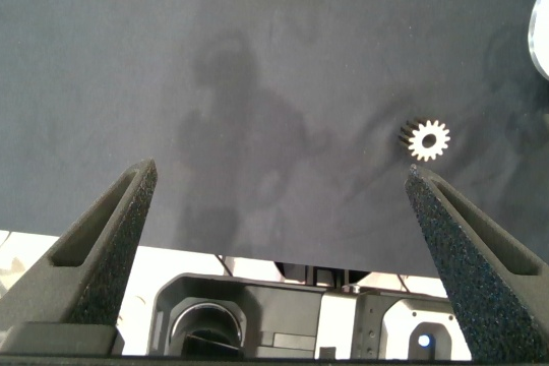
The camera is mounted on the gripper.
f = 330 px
Q: Verify: width of the smaller gear > 29 mm? Answer yes or no.
A: yes
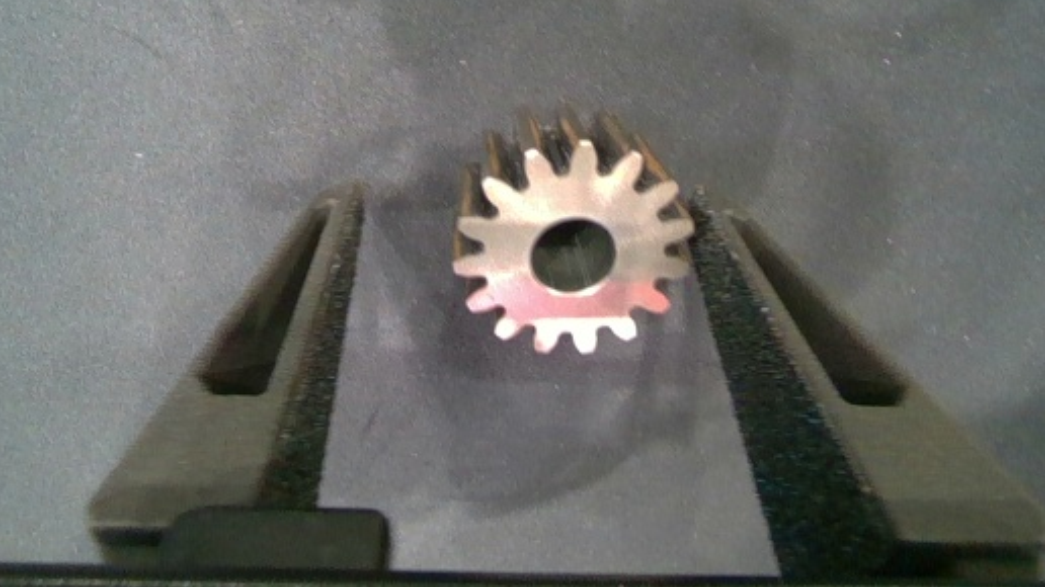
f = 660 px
Q: Verify: width of the small silver blunt-toothed smaller gear > 70 mm? Answer yes or no.
A: no
